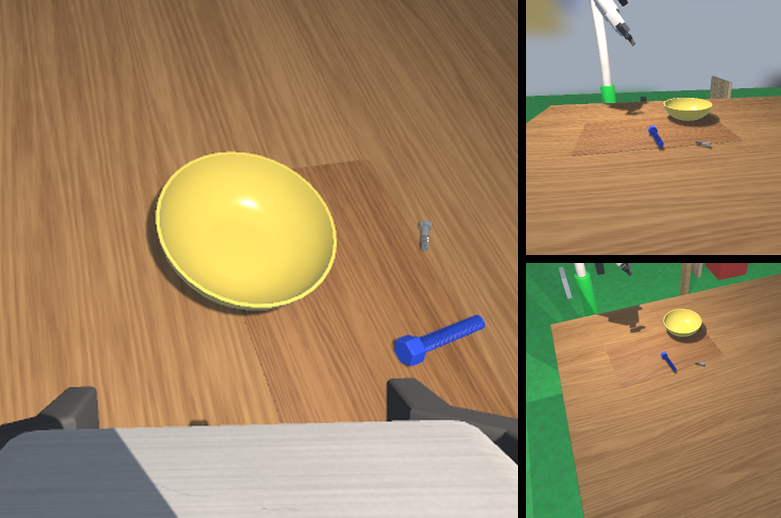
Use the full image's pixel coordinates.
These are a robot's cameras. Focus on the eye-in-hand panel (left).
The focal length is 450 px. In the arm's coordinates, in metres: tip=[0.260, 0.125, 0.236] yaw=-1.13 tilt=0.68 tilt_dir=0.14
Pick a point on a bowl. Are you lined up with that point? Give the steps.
Bowl: pixel (245, 230)
Where the gripper would land if lowered vertically: (163, 481)
Error right in the image ≈ 0.074 m
Error up in the image ≈ 0.238 m
Image right, in the arm's axes = (cos(yaw), sin(yaw)) = (cos(-1.13), sin(-1.13)) = (0.427, -0.904)
Image up, in the arm's axes = (-sin(yaw), cos(yaw)) = (0.904, 0.427)
Move = error right * image right + error up * image up = 0.074 * (0.427, -0.904) + 0.238 * (0.904, 0.427) = (0.247, 0.035) m
Goal = tip + move = (0.260, 0.125) + (0.247, 0.035) = (0.507, 0.160) m
Distance to move = sqrt(0.247^2 + 0.035^2) = 0.249 m
Lined up (within 0.02 m)? 0.249 >= 0.02, so no
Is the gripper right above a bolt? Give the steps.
Bolt: pixel (417, 345)
Where the gripper would land if lowered vertically: (163, 481)
Error right in the image ≈ 0.233 m
Error up in the image ≈ 0.111 m
Image right, in the arm's axes = (cos(yaw), sin(yaw)) = (cos(-1.13), sin(-1.13)) = (0.427, -0.904)
Image up, in the arm's axes = (-sin(yaw), cos(yaw)) = (0.904, 0.427)
Move = error right * image right + error up * image up = 0.233 * (0.427, -0.904) + 0.111 * (0.904, 0.427) = (0.200, -0.163) m
Goal = tip + move = (0.260, 0.125) + (0.200, -0.163) = (0.460, -0.038) m
Distance to move = sqrt(0.200^2 + (-0.163)^2) = 0.258 m
Lined up (within 0.02 m)? 0.258 >= 0.02, so no
